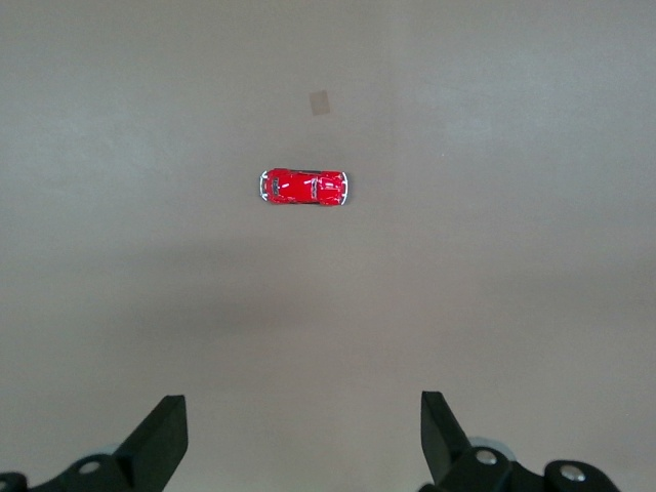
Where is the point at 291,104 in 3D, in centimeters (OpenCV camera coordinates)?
(-5.2, -19.3, 52.2)

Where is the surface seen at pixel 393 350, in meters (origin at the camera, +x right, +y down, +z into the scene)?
(0.092, 0.148, 0.590)

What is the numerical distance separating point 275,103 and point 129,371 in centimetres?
46.0

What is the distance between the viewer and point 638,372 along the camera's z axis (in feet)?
1.911

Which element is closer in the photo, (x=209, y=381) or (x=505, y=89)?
(x=505, y=89)

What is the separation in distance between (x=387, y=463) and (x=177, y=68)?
66.0 cm

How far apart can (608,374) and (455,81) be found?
48.1cm

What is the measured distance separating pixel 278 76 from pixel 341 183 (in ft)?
0.532

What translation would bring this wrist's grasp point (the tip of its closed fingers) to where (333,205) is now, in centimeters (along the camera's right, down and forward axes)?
(1.4, -12.3, 37.4)

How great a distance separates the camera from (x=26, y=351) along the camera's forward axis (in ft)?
2.003

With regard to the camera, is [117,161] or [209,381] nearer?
[117,161]

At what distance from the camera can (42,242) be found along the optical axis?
0.573m

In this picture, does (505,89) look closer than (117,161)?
Yes

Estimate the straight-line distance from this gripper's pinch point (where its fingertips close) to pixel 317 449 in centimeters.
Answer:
53.2

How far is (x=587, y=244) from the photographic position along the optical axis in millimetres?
545

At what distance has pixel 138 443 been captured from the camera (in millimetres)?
116

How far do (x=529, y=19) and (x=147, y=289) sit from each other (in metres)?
0.628

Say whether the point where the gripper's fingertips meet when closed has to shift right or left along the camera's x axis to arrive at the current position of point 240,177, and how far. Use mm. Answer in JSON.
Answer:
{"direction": "left", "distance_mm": 114}

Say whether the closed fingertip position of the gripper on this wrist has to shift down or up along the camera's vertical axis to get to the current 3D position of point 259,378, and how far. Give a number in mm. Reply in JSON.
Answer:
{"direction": "down", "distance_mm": 134}

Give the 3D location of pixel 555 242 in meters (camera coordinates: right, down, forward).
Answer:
(0.310, -0.011, 0.547)

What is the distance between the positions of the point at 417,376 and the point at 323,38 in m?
0.490

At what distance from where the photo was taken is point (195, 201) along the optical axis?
0.554m

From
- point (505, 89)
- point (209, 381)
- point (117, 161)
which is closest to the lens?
point (505, 89)

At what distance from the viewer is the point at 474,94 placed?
1.674ft

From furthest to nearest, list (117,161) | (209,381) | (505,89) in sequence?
1. (209,381)
2. (117,161)
3. (505,89)

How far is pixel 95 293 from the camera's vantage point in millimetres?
587

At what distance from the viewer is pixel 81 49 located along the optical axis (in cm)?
51.6
